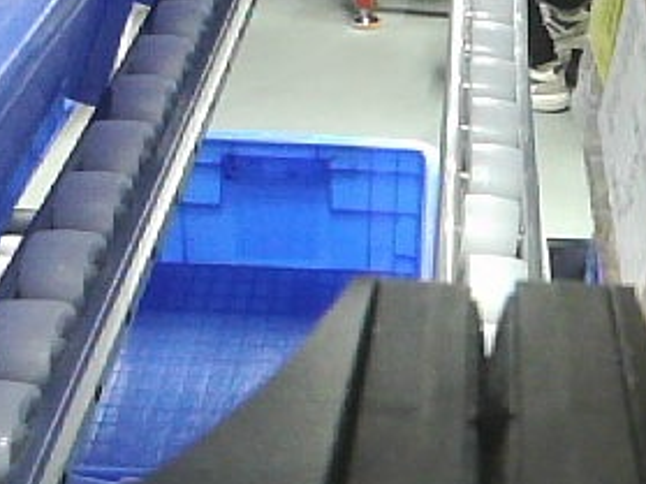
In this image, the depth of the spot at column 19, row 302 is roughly 0.407 meters.
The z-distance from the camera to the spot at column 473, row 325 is 0.107 meters.
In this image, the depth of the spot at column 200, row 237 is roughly 1.098 meters.
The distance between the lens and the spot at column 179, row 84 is 0.521 meters.
